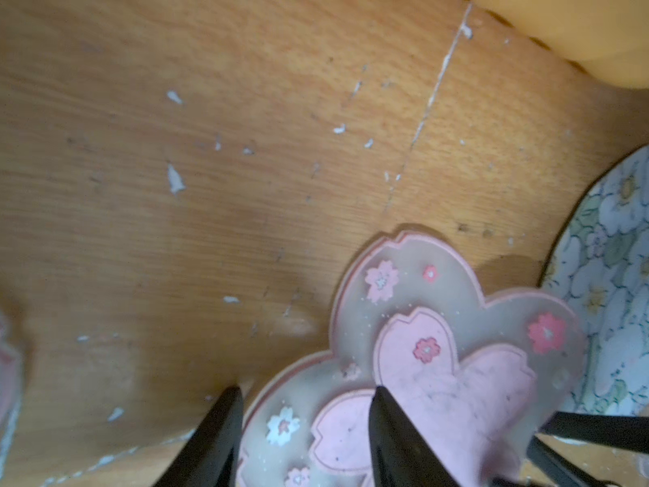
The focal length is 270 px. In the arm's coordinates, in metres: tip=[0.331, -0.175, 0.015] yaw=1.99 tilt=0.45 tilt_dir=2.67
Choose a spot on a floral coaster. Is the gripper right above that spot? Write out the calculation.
Floral coaster: pixel (614, 266)
Where the gripper would land: (288, 384)
Gap right in the image ≈ 0.190 m
Gap up in the image ≈ 0.027 m
Image right, in the arm's axes = (cos(yaw), sin(yaw)) = (cos(1.99), sin(1.99)) = (-0.407, 0.913)
Image up, in the arm's axes = (-sin(yaw), cos(yaw)) = (-0.913, -0.407)
Move = gap right * image right + gap up * image up = 0.190 * (-0.407, 0.913) + 0.027 * (-0.913, -0.407) = (-0.102, 0.162) m
Target = tip + move = (0.331, -0.175) + (-0.102, 0.162) = (0.229, -0.013) m
Length of the move = sqrt((-0.102)^2 + 0.162^2) = 0.191 m
Lined up (within 0.02 m)? 0.191 >= 0.02, so no
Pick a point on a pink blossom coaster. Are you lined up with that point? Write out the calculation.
Pink blossom coaster: pixel (476, 360)
Where the gripper would land: (288, 384)
Gap right in the image ≈ 0.088 m
Gap up in the image ≈ -0.005 m (measured in the arm's xy plane; from this camera angle, the point appears above the landing spot)
Image right, in the arm's axes = (cos(yaw), sin(yaw)) = (cos(1.99), sin(1.99)) = (-0.407, 0.913)
Image up, in the arm's axes = (-sin(yaw), cos(yaw)) = (-0.913, -0.407)
Move = gap right * image right + gap up * image up = 0.088 * (-0.407, 0.913) + (-0.005) * (-0.913, -0.407) = (-0.031, 0.082) m
Target = tip + move = (0.331, -0.175) + (-0.031, 0.082) = (0.300, -0.093) m
Length of the move = sqrt((-0.031)^2 + 0.082^2) = 0.088 m
Lined up (within 0.02 m)? 0.088 >= 0.02, so no
